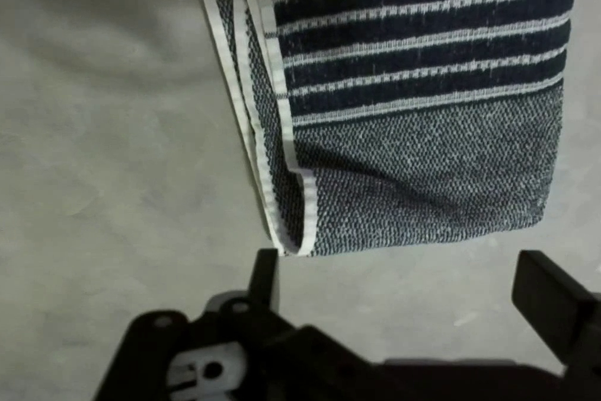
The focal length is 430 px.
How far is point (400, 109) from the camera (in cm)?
30.3
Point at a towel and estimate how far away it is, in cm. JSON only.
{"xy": [396, 94], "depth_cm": 29.7}
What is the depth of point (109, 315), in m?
0.404
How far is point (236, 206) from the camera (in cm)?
35.1
